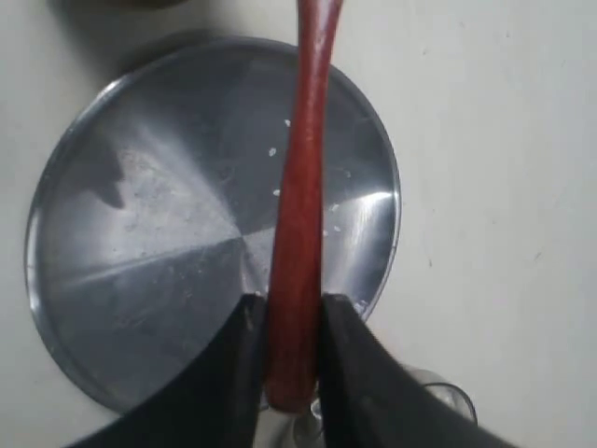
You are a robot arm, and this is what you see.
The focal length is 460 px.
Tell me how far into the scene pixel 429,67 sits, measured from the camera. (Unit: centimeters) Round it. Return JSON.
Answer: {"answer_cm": 30}
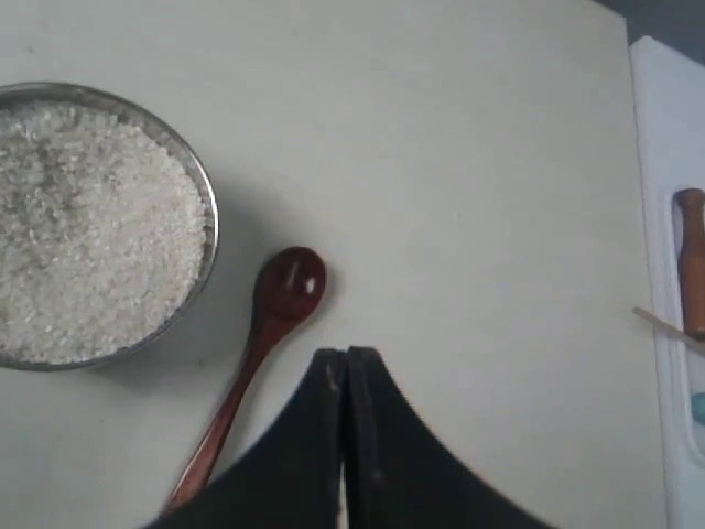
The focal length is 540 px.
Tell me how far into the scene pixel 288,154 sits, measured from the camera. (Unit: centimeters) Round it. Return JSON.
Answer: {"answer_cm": 38}
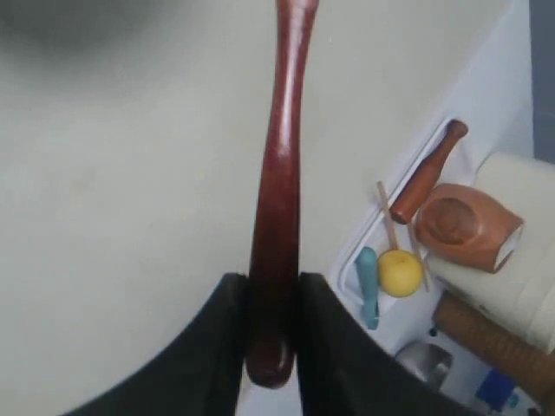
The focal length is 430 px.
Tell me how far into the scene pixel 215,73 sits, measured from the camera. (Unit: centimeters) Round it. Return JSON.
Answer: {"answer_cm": 30}
